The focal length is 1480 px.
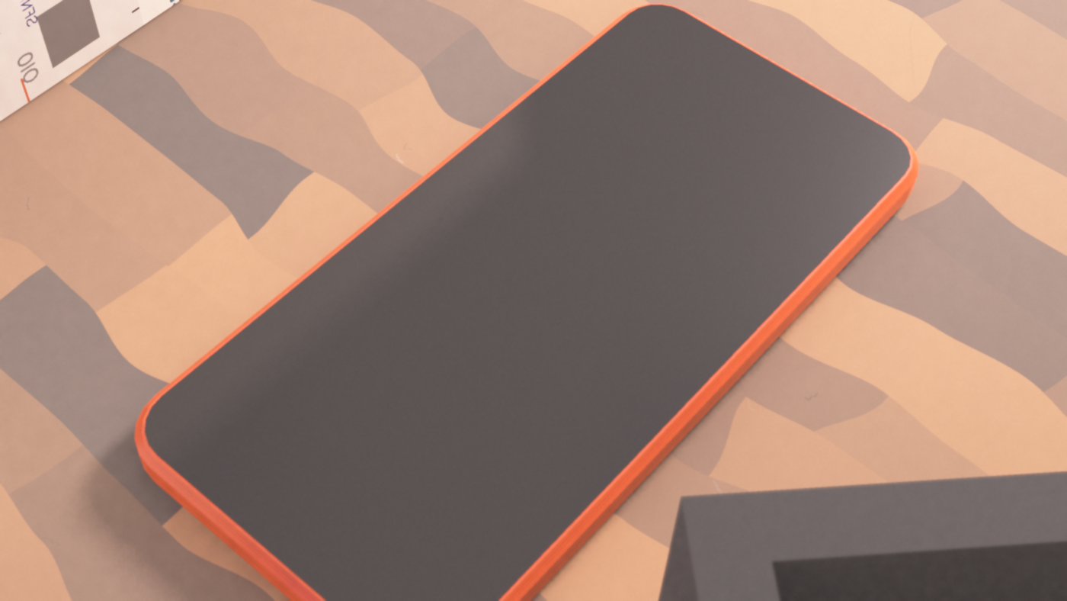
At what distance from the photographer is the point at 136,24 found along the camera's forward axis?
32.6 centimetres

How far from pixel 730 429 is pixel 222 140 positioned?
0.122 meters

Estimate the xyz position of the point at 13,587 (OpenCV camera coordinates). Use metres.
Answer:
(-0.087, 0.048, 0.247)

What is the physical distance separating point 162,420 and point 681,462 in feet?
0.301

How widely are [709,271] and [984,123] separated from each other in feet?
0.263

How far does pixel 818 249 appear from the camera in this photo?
285mm

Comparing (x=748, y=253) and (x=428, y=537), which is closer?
(x=428, y=537)

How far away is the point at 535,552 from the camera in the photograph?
0.245 meters

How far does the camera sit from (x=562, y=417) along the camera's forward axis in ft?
0.855

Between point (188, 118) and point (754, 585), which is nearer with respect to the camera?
point (754, 585)

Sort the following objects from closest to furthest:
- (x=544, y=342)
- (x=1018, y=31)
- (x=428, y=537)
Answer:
(x=428, y=537) → (x=544, y=342) → (x=1018, y=31)

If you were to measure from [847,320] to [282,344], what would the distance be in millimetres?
107

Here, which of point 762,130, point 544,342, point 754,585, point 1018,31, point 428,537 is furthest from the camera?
point 1018,31

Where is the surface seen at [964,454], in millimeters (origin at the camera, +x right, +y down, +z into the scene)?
(78, 28, 268)

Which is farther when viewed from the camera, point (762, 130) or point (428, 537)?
point (762, 130)

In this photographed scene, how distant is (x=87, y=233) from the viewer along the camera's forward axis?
29.3 cm

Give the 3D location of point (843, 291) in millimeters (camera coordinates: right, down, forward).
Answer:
(60, -2, 290)

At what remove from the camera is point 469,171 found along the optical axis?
0.966ft

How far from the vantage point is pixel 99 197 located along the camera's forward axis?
0.980 feet

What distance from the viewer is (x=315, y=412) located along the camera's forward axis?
0.260 m

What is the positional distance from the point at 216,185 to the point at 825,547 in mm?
170

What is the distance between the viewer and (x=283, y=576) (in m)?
0.242

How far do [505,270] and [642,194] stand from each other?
0.033m
